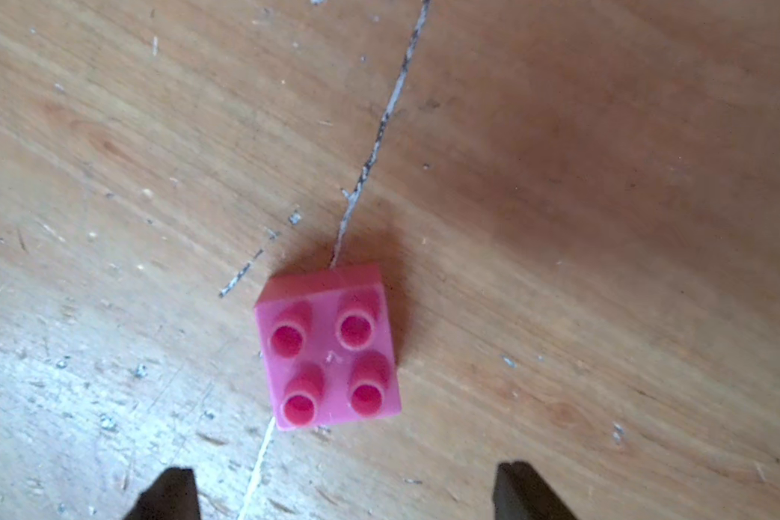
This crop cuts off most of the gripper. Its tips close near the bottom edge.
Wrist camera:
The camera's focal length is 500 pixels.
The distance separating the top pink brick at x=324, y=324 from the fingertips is 0.037 meters.
